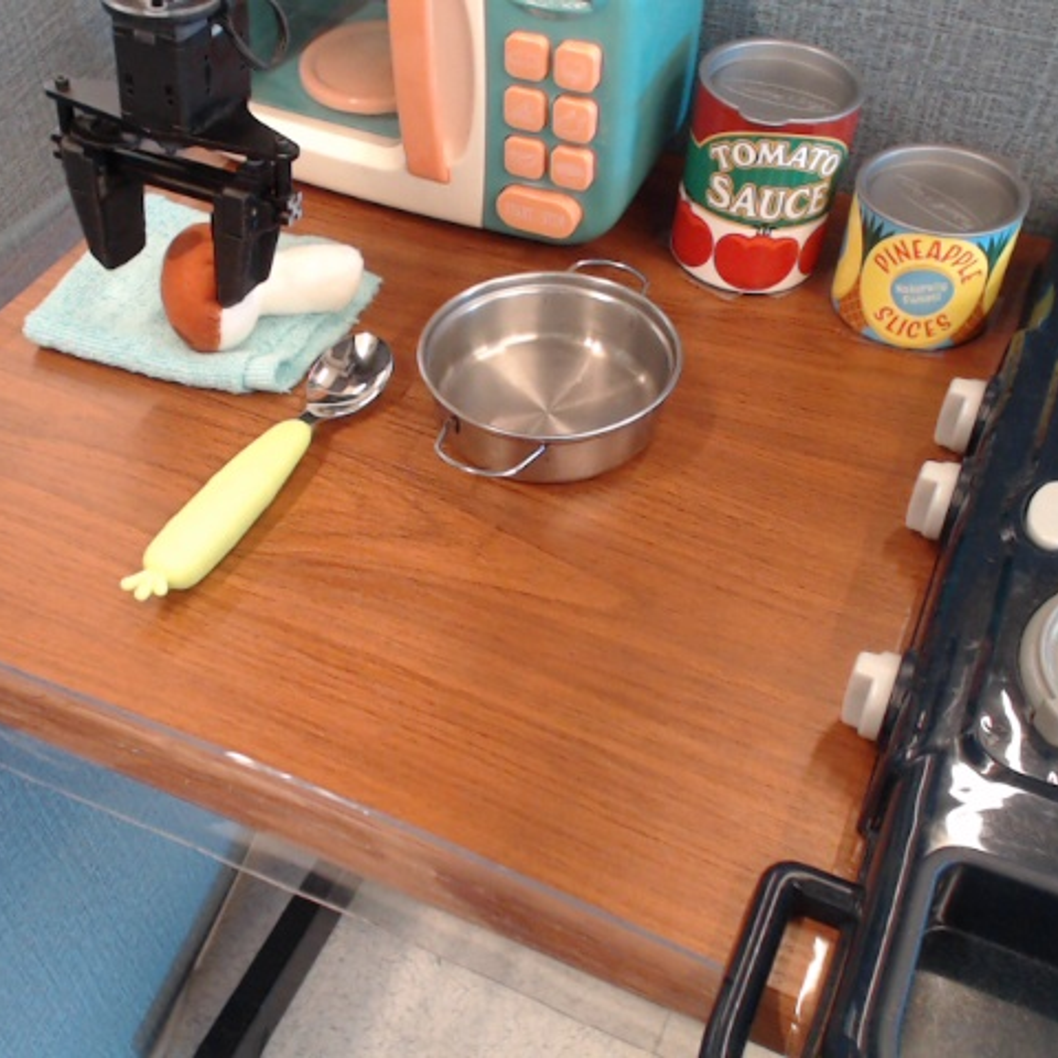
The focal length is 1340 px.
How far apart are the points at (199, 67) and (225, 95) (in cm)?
2.2
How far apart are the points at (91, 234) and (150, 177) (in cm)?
3.7
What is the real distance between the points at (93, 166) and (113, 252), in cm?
3.9
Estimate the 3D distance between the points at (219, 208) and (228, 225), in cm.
0.7
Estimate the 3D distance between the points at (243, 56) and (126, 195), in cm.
7.3
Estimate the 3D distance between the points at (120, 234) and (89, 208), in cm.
2.0
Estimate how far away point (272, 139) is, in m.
0.480
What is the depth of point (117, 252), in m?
0.530
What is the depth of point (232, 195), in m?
0.480
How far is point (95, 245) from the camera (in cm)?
52.2
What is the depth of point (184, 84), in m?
0.466
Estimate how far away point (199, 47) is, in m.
0.467
